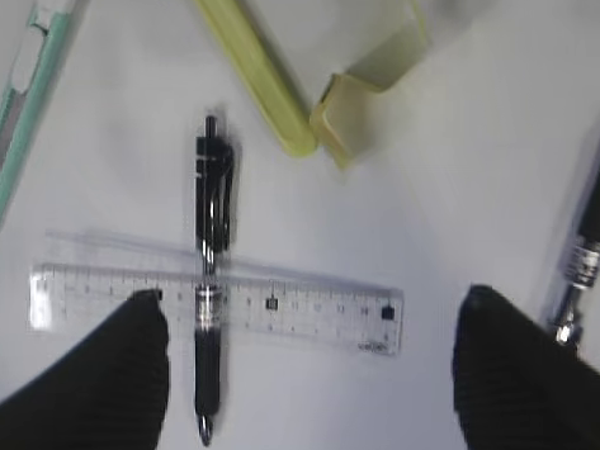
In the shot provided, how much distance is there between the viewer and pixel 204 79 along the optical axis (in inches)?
10.43

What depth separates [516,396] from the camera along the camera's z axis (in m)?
0.091

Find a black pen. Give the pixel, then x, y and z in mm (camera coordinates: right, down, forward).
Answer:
(209, 276), at (-39, 23, 276)

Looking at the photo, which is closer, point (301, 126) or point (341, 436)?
point (301, 126)

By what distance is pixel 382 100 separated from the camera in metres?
0.251

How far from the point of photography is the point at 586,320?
10.02 inches

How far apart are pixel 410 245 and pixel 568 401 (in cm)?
18.3

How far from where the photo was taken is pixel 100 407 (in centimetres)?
8.8

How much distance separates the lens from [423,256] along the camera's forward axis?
0.262 meters

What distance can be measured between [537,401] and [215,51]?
0.213 m

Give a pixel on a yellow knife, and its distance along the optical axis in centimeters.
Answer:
(236, 28), 24.9 centimeters

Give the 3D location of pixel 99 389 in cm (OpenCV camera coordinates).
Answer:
(-2.7, 2.2, 8.7)

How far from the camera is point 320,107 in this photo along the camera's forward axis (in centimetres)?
22.8

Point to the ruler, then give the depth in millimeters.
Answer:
(250, 307), 276 millimeters

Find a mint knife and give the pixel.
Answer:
[15, 137]

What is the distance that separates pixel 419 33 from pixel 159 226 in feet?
0.465

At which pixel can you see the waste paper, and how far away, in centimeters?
(392, 9), 24.3 centimeters

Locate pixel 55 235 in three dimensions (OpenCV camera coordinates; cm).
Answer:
(-11.4, 0.4, 29.6)

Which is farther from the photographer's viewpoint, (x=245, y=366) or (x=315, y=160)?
(x=245, y=366)

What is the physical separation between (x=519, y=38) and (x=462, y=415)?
6.63 inches

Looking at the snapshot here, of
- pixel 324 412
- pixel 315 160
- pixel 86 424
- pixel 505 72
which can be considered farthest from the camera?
pixel 324 412

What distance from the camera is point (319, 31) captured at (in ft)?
0.823
